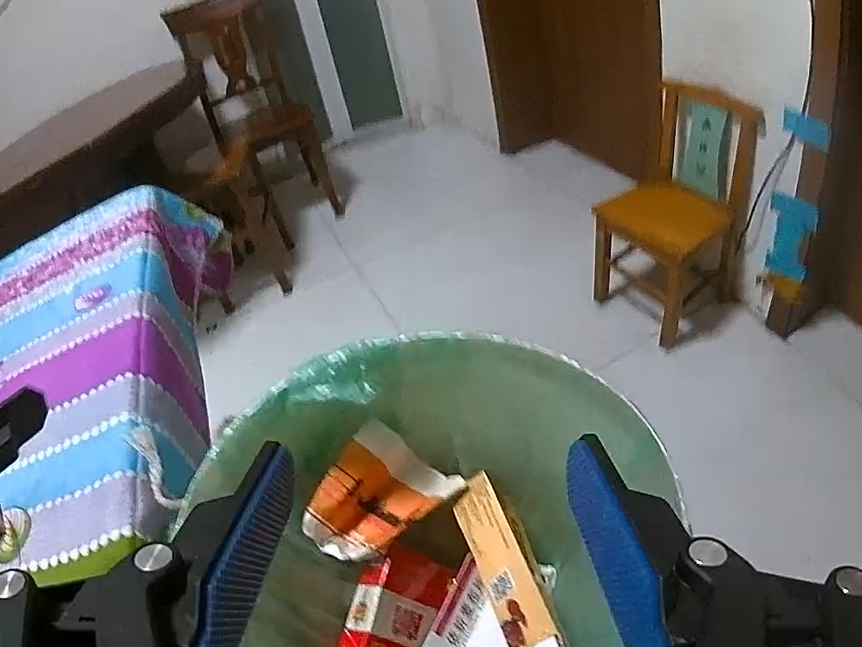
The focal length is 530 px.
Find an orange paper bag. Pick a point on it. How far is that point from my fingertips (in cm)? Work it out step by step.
Where the fingertips would meet: at (436, 468), depth ≈ 12.9 cm
Orange paper bag: at (381, 486), depth ≈ 31.0 cm
Forward = object depth - fingertip depth = 31.0 - 12.9 = 18.1 cm
Right of the fingertips ≈ -3.2 cm
Down from the fingertips ≈ 6.3 cm
Distance = √(forward² + right² + down²) = √(18.1² + (-3.2)² + 6.3²) = 19.4 cm
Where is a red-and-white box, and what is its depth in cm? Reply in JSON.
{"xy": [398, 616], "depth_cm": 27.7}
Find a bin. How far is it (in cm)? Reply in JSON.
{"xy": [290, 395], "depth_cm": 29.4}
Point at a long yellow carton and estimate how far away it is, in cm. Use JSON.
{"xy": [507, 564], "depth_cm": 25.9}
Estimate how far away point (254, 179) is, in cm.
159.7
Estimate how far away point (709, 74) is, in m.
0.96
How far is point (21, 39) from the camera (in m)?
1.44
